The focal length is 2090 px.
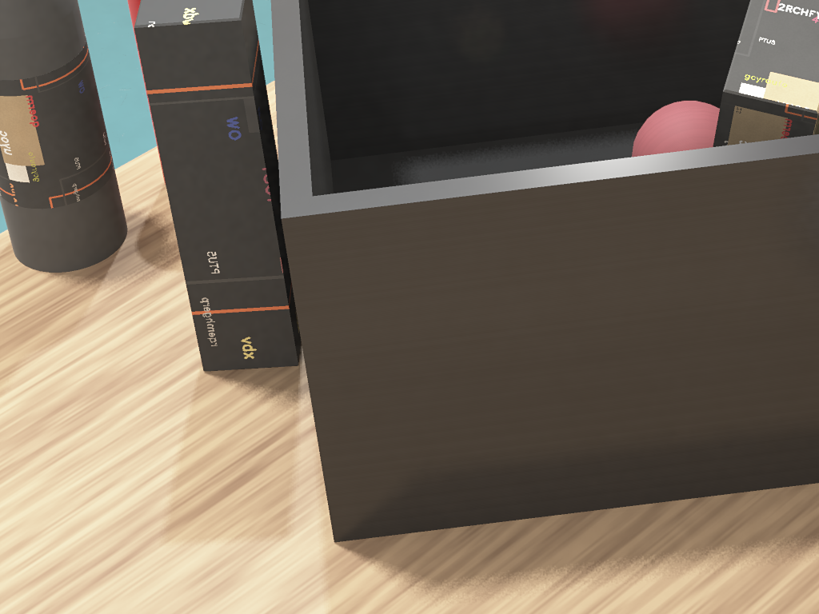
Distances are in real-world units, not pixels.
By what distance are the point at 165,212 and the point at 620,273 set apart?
0.356 meters

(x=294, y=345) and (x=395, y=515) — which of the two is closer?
(x=395, y=515)

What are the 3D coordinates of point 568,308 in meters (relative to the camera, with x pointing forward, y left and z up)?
(0.823, -0.062, -0.001)

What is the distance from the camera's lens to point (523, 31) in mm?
1077

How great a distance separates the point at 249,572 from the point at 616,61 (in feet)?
1.194

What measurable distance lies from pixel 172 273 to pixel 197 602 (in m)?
0.234

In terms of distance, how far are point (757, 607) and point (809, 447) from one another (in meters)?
0.078

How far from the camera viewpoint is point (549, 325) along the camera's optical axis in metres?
0.828

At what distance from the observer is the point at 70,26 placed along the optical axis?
3.274ft

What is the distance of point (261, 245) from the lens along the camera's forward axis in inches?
37.15

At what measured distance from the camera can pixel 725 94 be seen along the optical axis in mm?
845

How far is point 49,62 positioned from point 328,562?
0.286 m

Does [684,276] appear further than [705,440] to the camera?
No

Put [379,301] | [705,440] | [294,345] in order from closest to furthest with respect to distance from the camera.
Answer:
[379,301]
[705,440]
[294,345]

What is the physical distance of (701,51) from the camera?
1.093m

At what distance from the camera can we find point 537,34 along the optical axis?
107.9 cm

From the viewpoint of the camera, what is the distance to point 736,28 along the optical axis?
1.086m

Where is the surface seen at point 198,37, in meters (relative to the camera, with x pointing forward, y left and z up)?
(0.877, 0.088, 0.113)

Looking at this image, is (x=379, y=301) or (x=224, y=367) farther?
(x=224, y=367)

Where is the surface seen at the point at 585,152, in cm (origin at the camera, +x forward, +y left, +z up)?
(110.0, -9.2, 8.1)

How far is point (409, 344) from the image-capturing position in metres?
0.828

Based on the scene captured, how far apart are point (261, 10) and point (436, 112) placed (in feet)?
6.903

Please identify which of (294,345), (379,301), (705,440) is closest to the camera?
(379,301)
